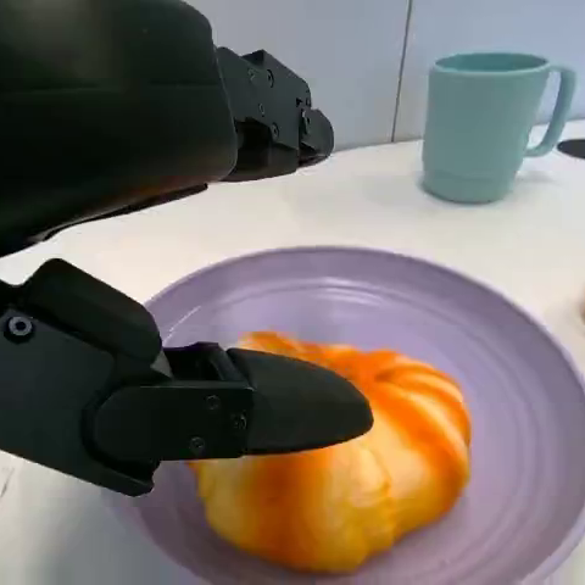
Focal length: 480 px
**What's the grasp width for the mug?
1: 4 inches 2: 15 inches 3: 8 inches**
1

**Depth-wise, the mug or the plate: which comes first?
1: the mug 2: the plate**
2

